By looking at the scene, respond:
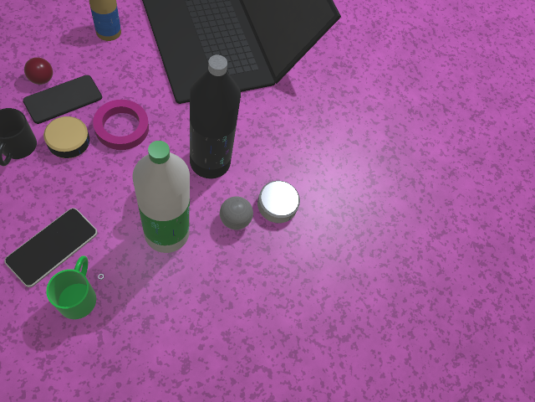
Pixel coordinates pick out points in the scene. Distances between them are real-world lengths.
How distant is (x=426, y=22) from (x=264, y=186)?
0.711m

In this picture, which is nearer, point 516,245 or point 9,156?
point 9,156

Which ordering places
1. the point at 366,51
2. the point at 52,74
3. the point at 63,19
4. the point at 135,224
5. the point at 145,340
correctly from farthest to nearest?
1. the point at 366,51
2. the point at 63,19
3. the point at 52,74
4. the point at 135,224
5. the point at 145,340

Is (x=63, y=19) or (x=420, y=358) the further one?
(x=63, y=19)

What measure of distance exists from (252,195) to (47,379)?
508mm

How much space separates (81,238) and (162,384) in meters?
0.313

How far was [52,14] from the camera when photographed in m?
1.188

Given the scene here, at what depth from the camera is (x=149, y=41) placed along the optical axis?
1.194m

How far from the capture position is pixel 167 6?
123.5 cm

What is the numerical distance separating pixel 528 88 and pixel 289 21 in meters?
0.661

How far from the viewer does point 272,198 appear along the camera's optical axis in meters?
1.018

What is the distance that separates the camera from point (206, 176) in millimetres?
1049

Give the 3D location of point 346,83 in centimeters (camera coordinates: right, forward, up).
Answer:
(19.3, 122.5, 28.7)

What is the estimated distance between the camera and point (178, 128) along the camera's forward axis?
110.0 centimetres

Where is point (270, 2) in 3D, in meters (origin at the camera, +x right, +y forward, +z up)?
(0.007, 1.194, 0.471)

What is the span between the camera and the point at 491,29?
4.535 ft

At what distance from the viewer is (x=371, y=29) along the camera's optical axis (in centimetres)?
131.7
